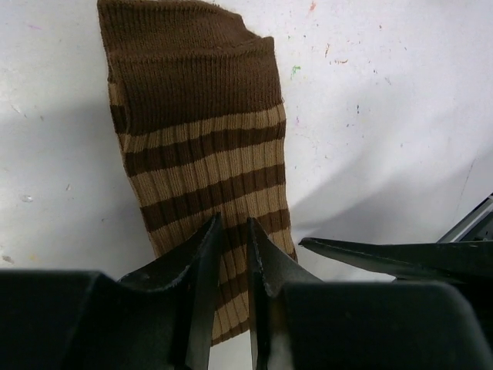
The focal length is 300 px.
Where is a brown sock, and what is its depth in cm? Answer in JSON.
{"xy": [197, 109], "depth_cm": 12.6}
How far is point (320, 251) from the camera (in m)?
0.183
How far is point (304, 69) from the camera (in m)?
0.185
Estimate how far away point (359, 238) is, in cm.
25.4
